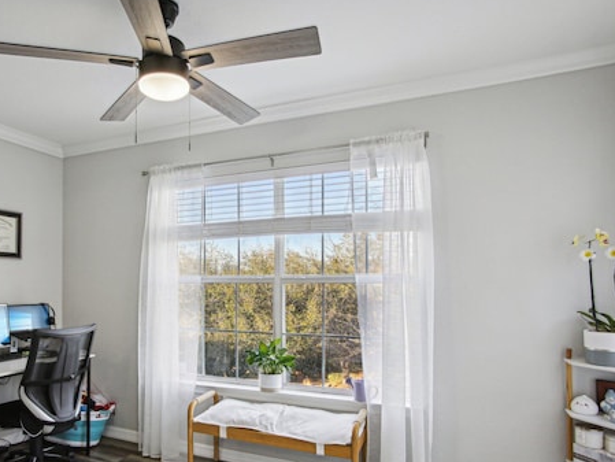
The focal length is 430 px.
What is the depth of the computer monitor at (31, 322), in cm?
357.6
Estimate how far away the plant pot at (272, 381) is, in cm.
310.5
